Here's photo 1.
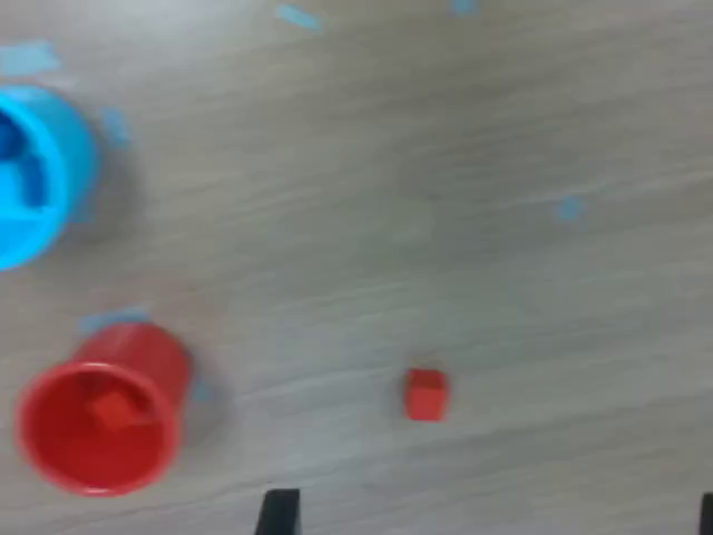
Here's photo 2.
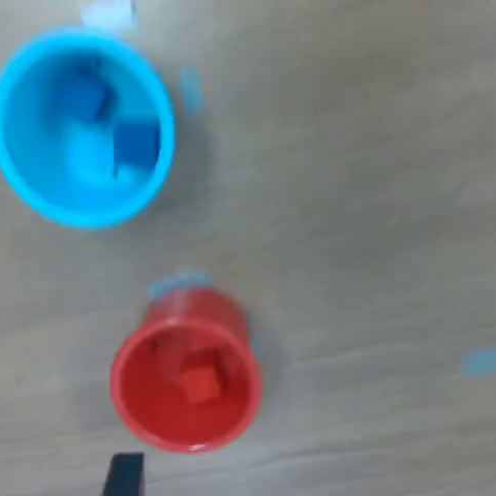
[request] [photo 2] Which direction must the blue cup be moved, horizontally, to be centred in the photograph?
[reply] right
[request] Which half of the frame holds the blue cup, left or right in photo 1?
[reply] left
